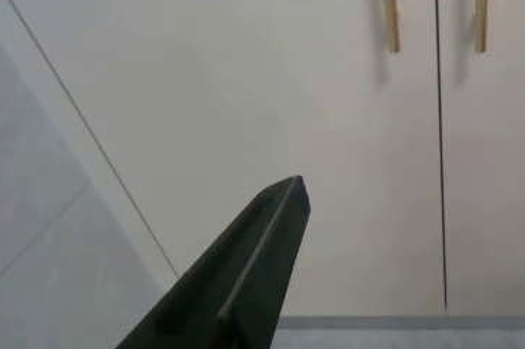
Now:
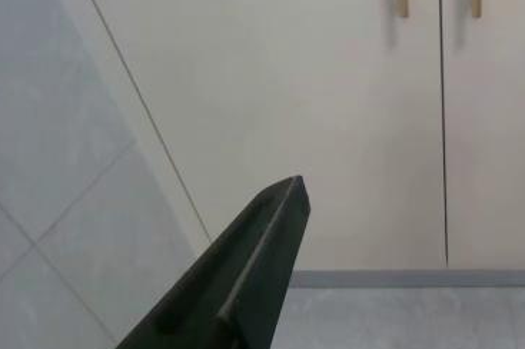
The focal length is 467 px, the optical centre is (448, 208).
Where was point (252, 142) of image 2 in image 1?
[224, 185]
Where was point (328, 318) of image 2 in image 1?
out of view
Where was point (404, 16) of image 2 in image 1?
[394, 51]
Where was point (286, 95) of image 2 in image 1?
[261, 135]
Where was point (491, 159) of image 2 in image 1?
[496, 203]
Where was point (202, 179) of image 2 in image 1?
[170, 224]
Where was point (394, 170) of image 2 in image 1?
[386, 215]
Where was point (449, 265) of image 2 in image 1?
[448, 310]
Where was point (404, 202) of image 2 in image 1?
[398, 248]
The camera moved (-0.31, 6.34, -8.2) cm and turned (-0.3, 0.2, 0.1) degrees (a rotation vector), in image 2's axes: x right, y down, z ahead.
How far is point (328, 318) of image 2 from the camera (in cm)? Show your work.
In image 1: out of view, so can't triangulate
Depth ≈ 92.5 cm
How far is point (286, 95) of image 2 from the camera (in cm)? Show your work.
In image 1: (261, 135)
Lens distortion: small
Without the rotation = (261, 135) rotated by (0.3, -0.2, -0.1) degrees = (259, 133)
Shift in y = 133 - 95 = 38 px
Pixels from centre = 133 - 208 = -75 px
Depth = (focal length × move down - pixels from centre × move ahead) / shift = (467 × 6.34 - (-75) × (-8.2)) / 38 = (2960.78 - 615) / 38 = 2345.78 / 38 = 61.7 cm
